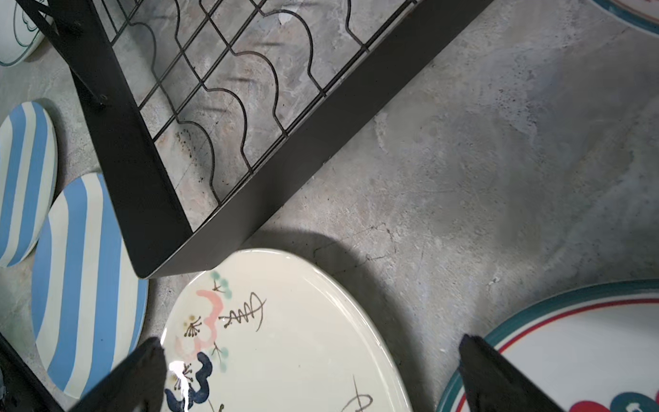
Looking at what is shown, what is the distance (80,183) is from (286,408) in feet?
0.991

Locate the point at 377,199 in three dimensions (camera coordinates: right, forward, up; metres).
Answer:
(0.030, 0.206, 0.005)

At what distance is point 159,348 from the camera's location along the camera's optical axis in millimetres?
93

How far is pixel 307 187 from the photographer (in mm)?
227

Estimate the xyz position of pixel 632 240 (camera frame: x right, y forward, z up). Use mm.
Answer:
(137, 157, -14)

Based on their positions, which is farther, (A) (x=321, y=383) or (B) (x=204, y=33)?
(B) (x=204, y=33)

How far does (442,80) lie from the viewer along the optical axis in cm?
19.1

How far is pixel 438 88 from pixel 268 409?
0.748 ft

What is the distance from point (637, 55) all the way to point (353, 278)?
18.0 centimetres

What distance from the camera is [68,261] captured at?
347 millimetres

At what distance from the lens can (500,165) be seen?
17.9 centimetres

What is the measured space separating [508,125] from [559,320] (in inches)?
3.58

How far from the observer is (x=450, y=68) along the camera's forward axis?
18.9cm

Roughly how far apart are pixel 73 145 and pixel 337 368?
380 millimetres

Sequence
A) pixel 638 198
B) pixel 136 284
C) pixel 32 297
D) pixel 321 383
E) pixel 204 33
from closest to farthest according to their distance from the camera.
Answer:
pixel 638 198 < pixel 321 383 < pixel 204 33 < pixel 136 284 < pixel 32 297

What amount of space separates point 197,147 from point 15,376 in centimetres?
35.0

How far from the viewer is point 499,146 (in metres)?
0.179

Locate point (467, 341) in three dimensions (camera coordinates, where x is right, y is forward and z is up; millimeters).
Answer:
(38, 98, -35)

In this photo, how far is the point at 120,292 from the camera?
0.307 metres

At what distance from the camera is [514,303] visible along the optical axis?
17.6 centimetres

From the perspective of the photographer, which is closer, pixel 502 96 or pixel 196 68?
pixel 502 96

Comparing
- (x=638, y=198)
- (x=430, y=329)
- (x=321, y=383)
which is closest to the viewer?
(x=638, y=198)

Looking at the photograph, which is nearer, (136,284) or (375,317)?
(375,317)
